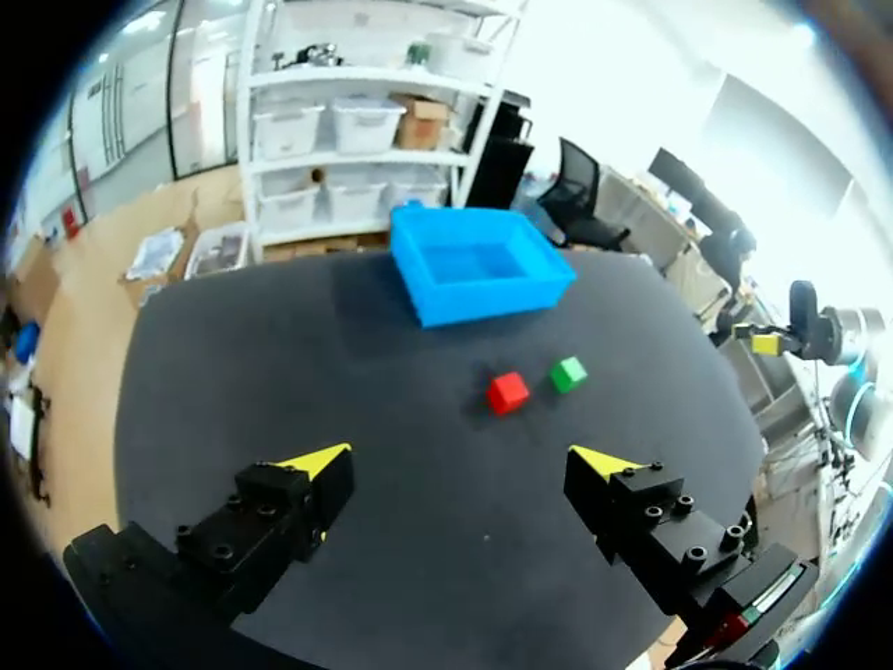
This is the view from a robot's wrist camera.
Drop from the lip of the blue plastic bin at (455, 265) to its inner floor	0.066 m
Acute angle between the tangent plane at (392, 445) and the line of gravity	90°
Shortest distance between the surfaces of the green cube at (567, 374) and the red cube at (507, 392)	0.061 m
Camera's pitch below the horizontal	50°
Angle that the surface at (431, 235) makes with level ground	85°
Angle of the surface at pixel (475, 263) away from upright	88°
